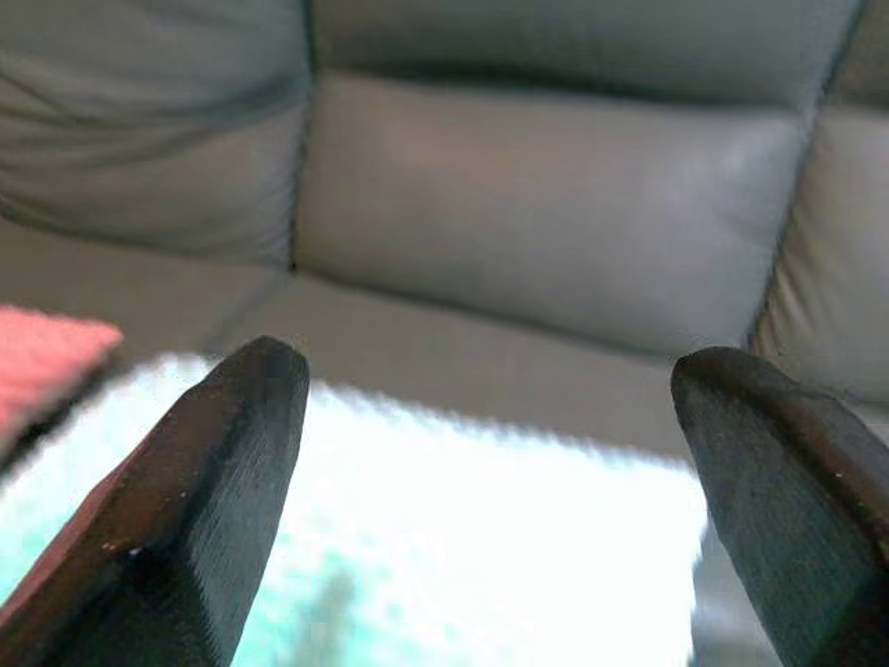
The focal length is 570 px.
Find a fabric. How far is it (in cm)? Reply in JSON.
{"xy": [616, 223], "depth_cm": 61.1}
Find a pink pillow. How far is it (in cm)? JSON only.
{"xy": [50, 353], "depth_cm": 48.8}
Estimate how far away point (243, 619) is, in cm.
7.6
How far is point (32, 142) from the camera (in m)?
0.81
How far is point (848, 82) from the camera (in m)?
0.56
